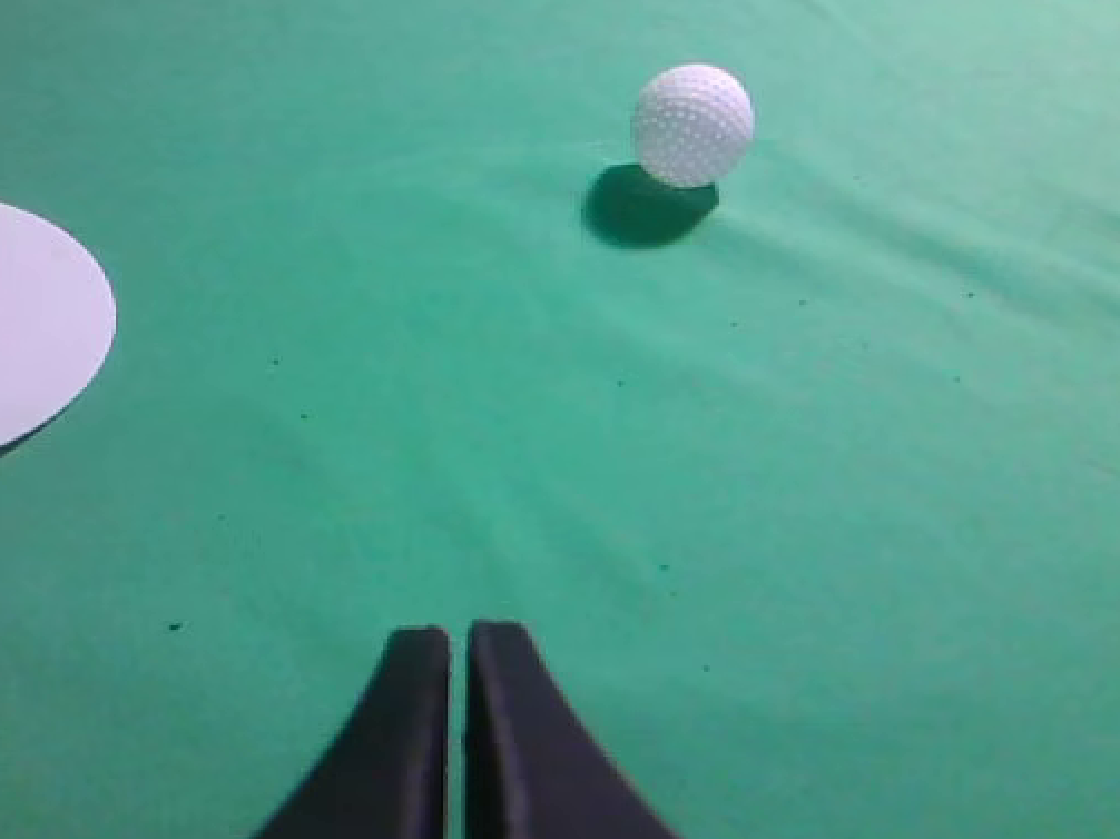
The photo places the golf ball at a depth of 0.348 meters.
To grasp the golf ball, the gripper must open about 0.038 meters.
